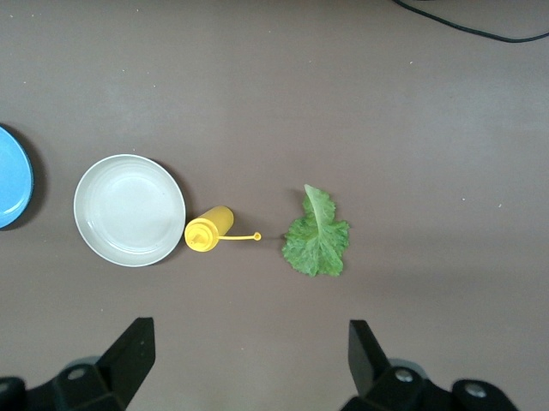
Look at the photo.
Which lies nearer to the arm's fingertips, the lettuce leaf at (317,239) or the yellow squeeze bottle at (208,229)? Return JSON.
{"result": "yellow squeeze bottle"}
